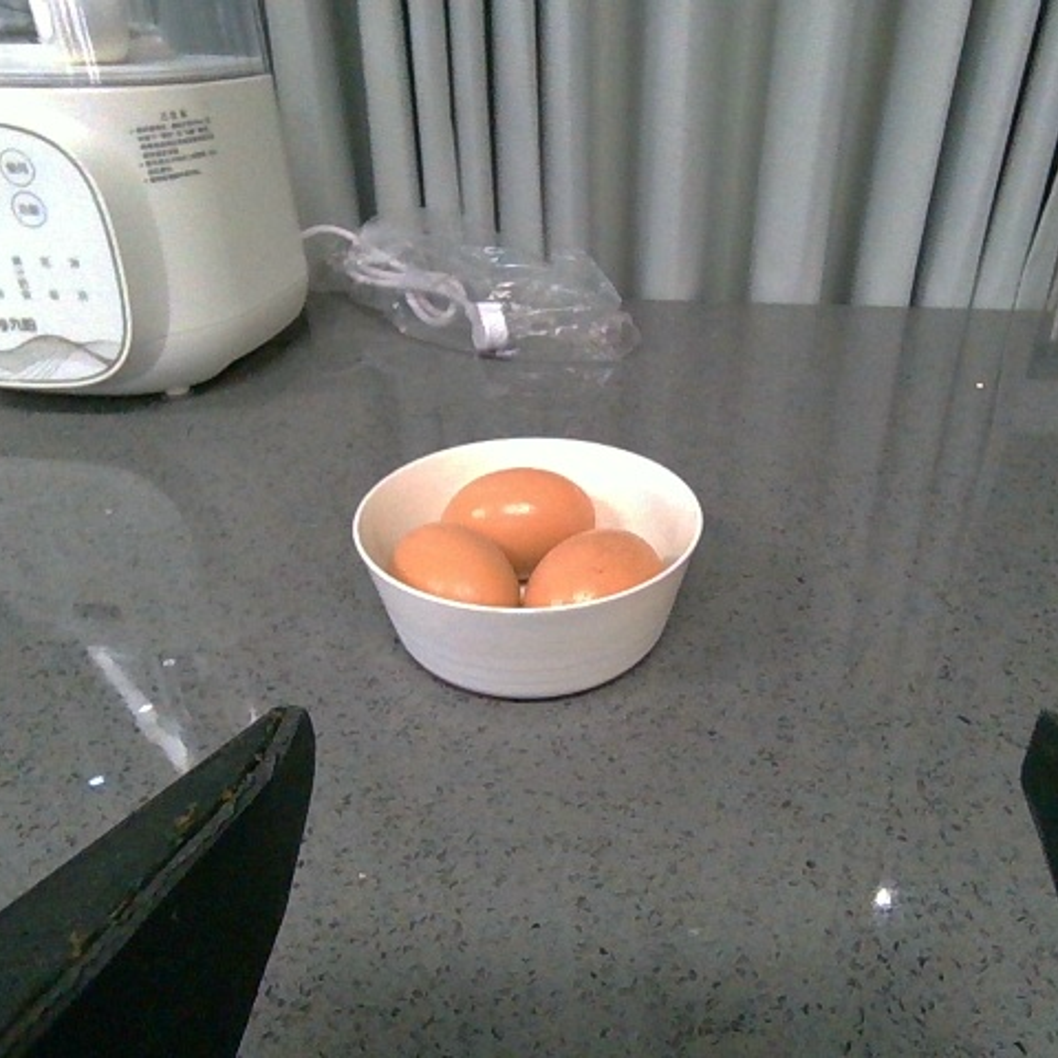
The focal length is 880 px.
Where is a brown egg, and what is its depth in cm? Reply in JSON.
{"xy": [594, 563], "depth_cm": 28.2}
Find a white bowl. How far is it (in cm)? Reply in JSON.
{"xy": [497, 651], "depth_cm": 27.2}
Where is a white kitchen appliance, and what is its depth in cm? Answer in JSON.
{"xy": [89, 219], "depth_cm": 43.1}
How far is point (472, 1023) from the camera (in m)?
0.200
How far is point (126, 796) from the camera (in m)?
0.257
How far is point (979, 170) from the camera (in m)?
0.651
